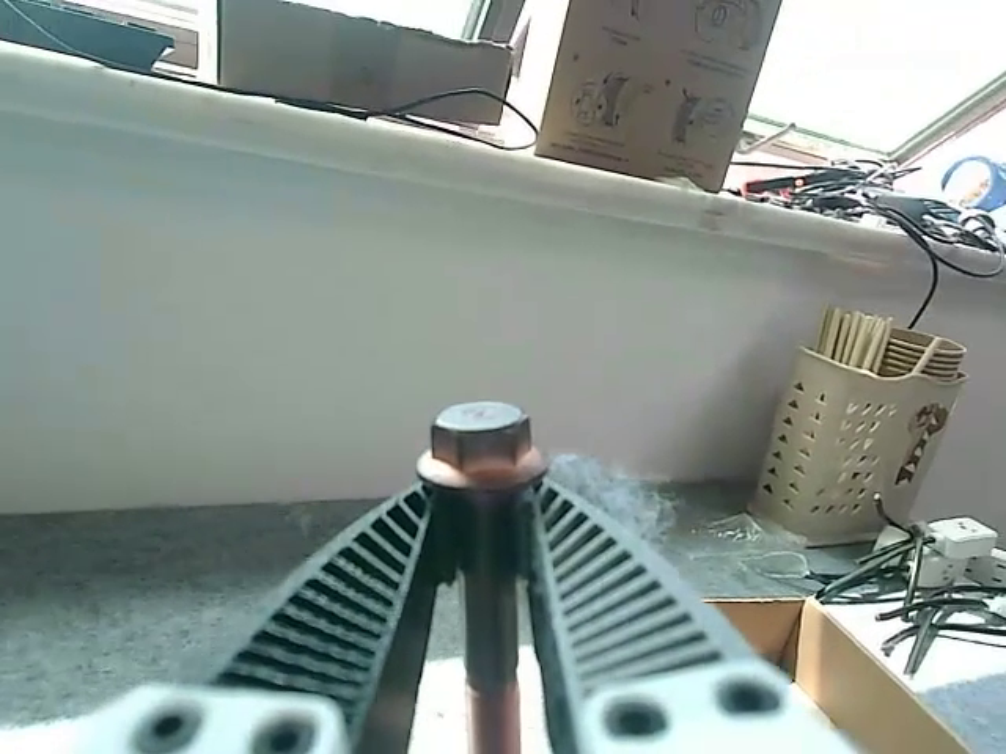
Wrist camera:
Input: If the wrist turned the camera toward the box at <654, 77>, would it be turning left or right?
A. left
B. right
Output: B.
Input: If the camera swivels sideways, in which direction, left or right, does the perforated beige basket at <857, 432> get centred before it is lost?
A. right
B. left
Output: A.
